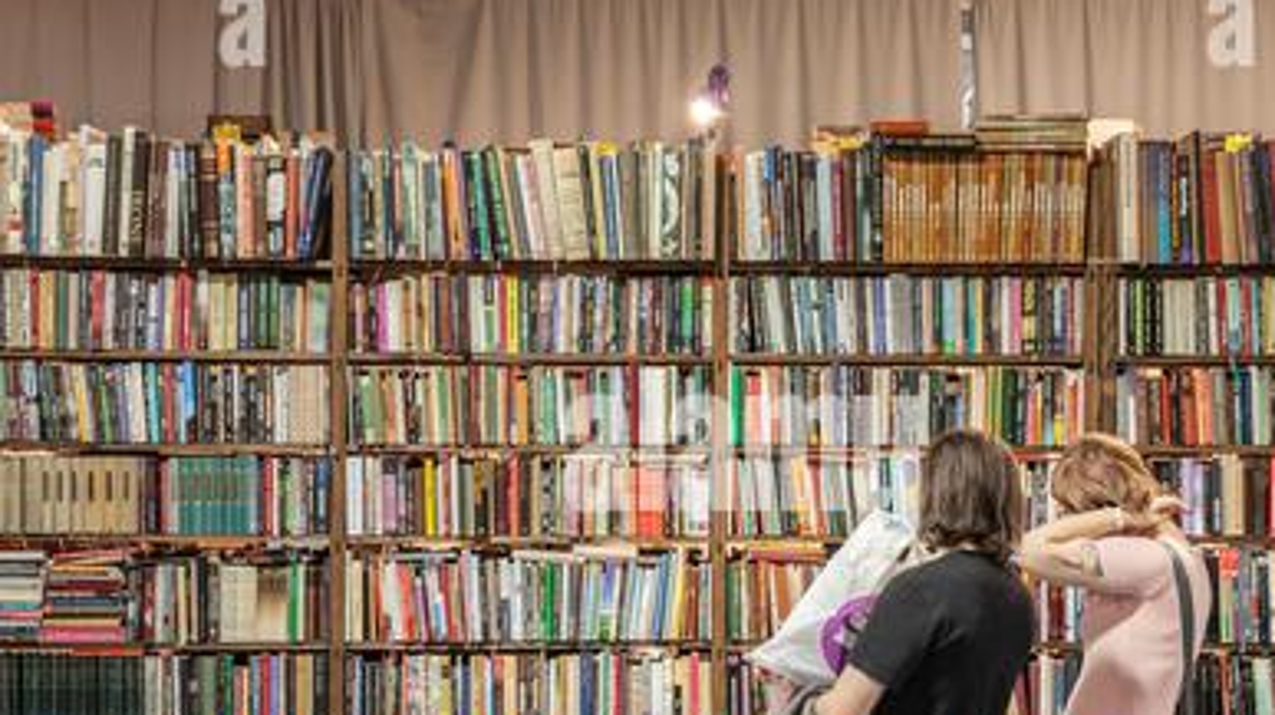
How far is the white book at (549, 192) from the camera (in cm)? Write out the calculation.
Edge pixels: (541, 139), (558, 260)
Real size ~ 35.2 cm
Size in the image = sqrt((558 - 541)**2 + (260 - 139)**2) = 122 px
Focal length ~ 1850 px
Distance = focal length * real size / size in the image = 1850 * 35.2 / 122 = 533.8 cm
